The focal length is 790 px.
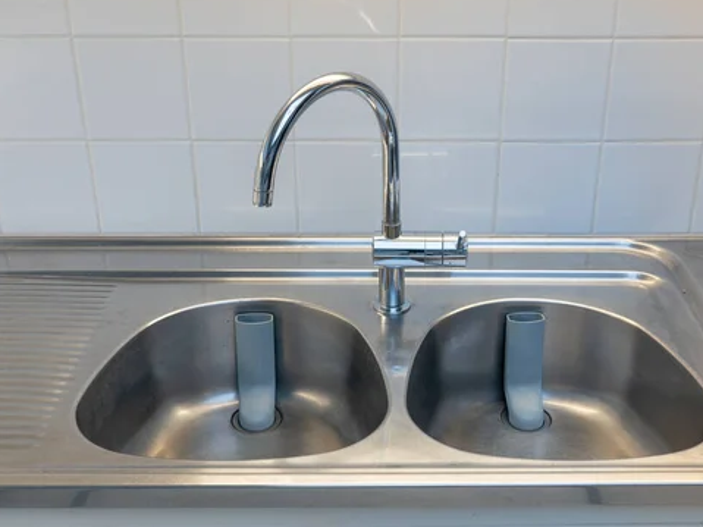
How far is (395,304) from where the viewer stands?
102 cm

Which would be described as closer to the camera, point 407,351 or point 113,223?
point 407,351

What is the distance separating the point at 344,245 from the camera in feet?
3.88

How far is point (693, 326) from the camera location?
969 millimetres

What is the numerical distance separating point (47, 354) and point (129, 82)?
0.39 m

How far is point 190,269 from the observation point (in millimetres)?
1136

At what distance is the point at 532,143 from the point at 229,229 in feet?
1.52

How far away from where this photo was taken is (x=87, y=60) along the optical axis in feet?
3.61

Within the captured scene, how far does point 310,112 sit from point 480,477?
595 millimetres

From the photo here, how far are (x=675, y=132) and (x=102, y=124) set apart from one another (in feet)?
2.68

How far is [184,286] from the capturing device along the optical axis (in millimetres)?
1108

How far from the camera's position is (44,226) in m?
1.20

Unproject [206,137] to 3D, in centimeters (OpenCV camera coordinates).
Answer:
(-21, -18, 113)

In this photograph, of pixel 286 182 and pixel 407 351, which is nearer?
pixel 407 351

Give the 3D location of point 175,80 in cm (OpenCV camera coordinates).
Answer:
(-24, -25, 110)

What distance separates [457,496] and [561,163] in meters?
0.59

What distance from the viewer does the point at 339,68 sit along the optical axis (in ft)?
3.56

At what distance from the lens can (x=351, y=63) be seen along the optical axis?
1.08 meters

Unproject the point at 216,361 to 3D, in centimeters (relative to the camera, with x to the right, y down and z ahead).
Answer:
(-18, 13, 108)

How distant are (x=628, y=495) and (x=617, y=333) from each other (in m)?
0.36
